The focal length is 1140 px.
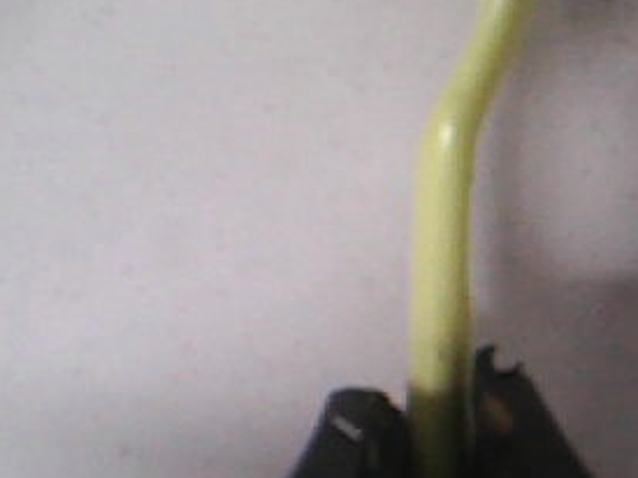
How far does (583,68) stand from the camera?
144mm

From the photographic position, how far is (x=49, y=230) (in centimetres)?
15.5

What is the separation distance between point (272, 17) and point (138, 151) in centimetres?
2.5

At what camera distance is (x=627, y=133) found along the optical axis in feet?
0.468

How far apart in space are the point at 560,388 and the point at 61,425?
0.065 meters

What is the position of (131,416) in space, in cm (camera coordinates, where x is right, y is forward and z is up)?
(-2.4, 15.5, -2.3)

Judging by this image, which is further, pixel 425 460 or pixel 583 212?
pixel 583 212

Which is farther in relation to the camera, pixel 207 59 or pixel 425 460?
pixel 207 59

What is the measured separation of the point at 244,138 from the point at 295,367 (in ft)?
0.101

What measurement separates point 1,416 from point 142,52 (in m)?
0.052

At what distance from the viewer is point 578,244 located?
5.68 inches

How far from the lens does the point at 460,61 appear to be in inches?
5.57

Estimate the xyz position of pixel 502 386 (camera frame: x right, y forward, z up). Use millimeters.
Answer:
(18, 113, -15)

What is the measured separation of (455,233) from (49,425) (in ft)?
0.198

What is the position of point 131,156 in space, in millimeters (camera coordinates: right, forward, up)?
(-25, 153, 11)

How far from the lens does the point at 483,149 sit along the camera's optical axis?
0.147 m

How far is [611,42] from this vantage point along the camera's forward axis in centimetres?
14.3

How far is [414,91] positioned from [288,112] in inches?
0.66

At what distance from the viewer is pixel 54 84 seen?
0.155 meters

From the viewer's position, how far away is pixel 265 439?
151 millimetres
